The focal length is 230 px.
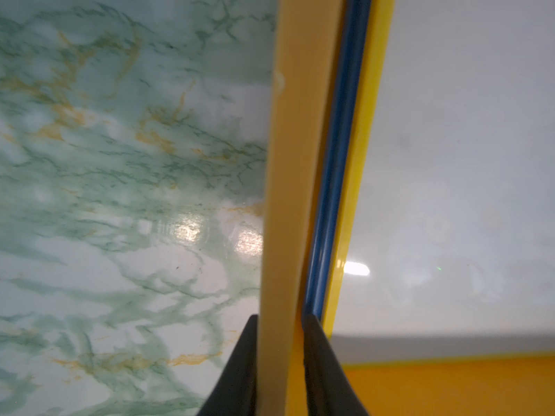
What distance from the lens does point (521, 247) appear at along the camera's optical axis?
0.399 ft

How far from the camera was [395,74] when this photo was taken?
8.6 centimetres

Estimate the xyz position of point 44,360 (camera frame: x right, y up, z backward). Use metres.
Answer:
(-0.150, -0.091, -0.156)

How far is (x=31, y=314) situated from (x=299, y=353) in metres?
0.16

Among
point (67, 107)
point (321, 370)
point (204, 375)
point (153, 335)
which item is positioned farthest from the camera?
point (204, 375)

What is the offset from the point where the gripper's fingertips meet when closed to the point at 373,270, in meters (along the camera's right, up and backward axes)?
(0.051, 0.014, -0.029)

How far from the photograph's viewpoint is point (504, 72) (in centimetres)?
8.6

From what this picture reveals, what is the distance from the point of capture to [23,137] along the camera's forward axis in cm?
9.8

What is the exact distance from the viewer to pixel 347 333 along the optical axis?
0.479ft

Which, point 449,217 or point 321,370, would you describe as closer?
point 321,370

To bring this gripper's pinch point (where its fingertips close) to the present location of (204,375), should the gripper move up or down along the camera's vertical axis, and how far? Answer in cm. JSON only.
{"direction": "down", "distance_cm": 6.9}

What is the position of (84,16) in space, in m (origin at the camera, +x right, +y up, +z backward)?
(-0.071, 0.065, -0.082)

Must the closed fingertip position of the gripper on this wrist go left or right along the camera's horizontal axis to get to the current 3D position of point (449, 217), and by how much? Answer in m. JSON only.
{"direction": "right", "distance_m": 0.082}

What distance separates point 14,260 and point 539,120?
0.25 metres

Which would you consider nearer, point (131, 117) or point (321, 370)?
point (321, 370)

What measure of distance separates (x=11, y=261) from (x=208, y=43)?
145 millimetres

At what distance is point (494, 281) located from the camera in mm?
130

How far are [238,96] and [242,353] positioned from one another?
3.54 inches

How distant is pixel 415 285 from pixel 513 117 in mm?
85

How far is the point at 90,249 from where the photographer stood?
0.406 feet

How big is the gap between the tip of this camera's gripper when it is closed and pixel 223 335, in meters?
0.08

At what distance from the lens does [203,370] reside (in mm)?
174

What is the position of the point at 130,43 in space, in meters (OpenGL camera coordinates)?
(-0.056, 0.059, -0.086)

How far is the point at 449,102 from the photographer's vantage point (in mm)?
90

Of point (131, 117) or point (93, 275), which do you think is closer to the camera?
point (131, 117)

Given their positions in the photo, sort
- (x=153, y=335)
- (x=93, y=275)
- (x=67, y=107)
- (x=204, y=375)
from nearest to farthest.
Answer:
(x=67, y=107) → (x=93, y=275) → (x=153, y=335) → (x=204, y=375)

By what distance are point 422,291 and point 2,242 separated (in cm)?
21.9
